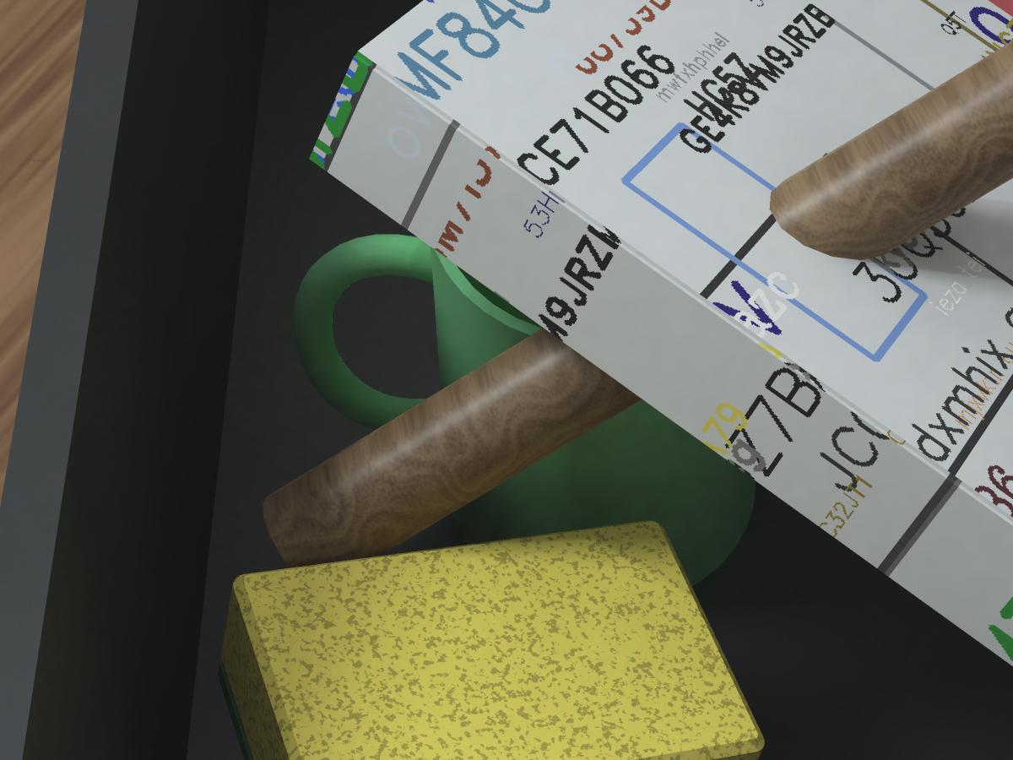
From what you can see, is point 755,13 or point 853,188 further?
point 755,13

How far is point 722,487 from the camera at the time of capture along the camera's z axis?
639 millimetres

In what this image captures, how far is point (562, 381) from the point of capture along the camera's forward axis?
1.807ft

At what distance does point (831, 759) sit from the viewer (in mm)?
635

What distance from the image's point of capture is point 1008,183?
1.905ft

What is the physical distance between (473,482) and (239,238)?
0.643 feet

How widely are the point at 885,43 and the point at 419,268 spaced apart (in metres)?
0.123

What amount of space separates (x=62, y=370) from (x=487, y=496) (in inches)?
6.52

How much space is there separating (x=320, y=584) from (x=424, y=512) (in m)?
0.028

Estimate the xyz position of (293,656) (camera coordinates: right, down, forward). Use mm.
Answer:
(-46, 59, 543)

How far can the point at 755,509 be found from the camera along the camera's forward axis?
0.681m

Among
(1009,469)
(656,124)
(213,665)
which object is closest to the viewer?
(1009,469)

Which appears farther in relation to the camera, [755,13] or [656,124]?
[755,13]

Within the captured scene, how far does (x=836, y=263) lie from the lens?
537 millimetres

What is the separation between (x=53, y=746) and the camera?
1.571 feet

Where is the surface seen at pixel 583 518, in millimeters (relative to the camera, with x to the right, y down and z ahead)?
(19, 34, 629)

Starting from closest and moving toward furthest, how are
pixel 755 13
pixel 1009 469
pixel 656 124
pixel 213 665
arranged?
pixel 1009 469
pixel 656 124
pixel 755 13
pixel 213 665

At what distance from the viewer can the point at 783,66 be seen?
579mm

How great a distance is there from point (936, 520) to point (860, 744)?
0.141 m

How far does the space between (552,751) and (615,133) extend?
0.132 metres

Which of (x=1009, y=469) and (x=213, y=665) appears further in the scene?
(x=213, y=665)

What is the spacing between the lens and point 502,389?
555 millimetres

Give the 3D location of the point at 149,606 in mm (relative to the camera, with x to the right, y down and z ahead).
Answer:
(-82, 52, 584)
